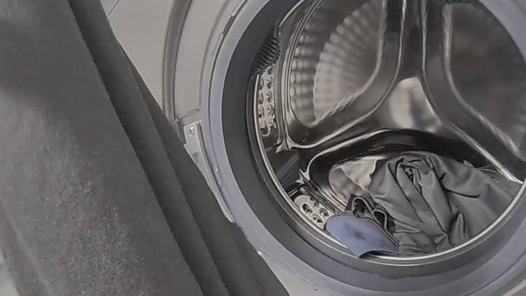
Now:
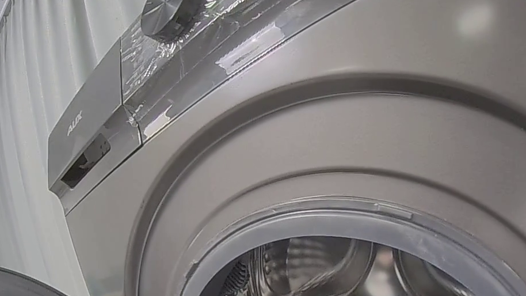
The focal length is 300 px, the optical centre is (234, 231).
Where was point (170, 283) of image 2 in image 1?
[205, 52]
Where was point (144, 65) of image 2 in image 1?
out of view
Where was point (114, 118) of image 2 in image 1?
out of view
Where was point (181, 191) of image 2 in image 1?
out of view
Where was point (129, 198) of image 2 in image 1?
out of view
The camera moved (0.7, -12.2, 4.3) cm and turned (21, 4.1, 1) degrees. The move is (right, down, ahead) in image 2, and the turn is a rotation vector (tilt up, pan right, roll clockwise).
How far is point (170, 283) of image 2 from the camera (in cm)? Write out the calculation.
Match in image 1: (205, 52)
Lens distortion: too large to triangulate
Depth ~ 28.4 cm
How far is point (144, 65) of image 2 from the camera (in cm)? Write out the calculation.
Match in image 1: out of view, so can't triangulate
Depth ~ 22.3 cm
